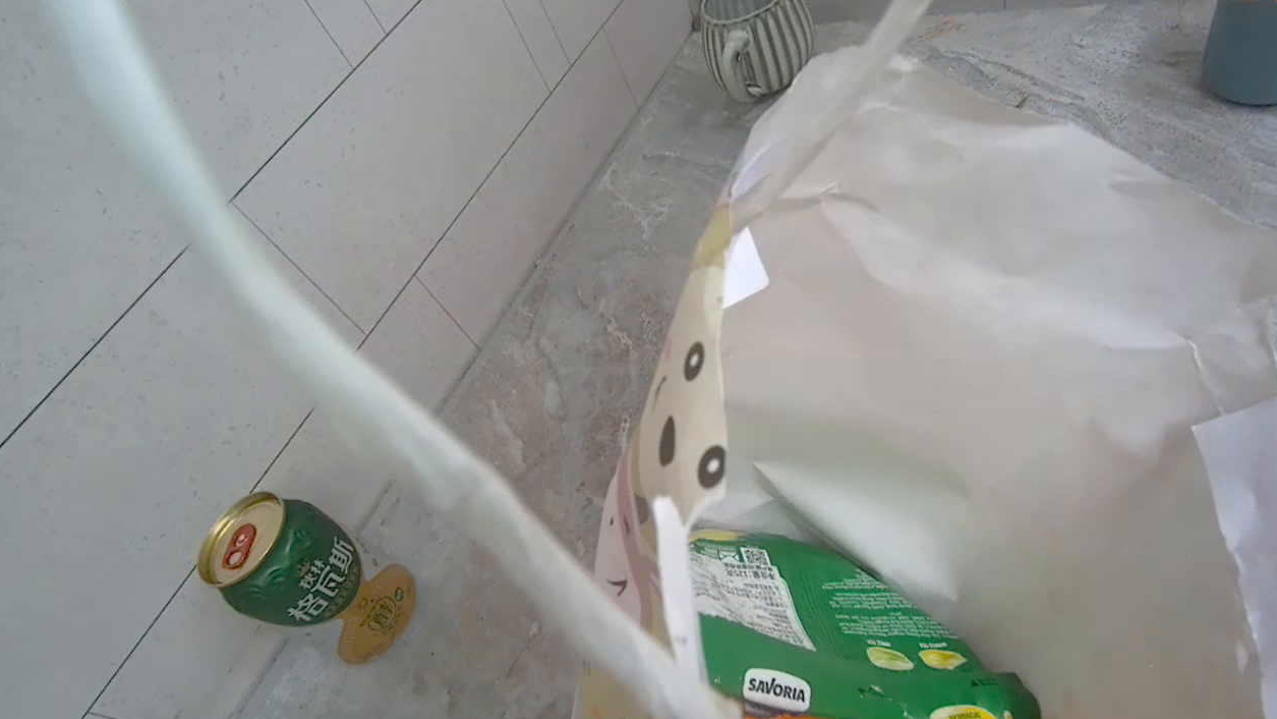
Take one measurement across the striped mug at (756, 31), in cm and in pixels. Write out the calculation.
True size ≈ 9.9 cm
Edge pixels: (703, 49), (810, 15)
Size in pixels = √((810 - 703)² + (49 - 15)²) = 112 px
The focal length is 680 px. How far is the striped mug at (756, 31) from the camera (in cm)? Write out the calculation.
Depth = focal length × true size / size in pixels = 680 × 9.9 / 112 = 60.1 cm
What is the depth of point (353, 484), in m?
0.526
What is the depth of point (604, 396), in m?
0.506
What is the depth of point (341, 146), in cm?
47.4
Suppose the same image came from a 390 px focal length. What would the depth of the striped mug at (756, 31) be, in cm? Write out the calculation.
Depth = focal length × true size / size in pixels = 390 × 9.9 / 112 = 34.5 cm
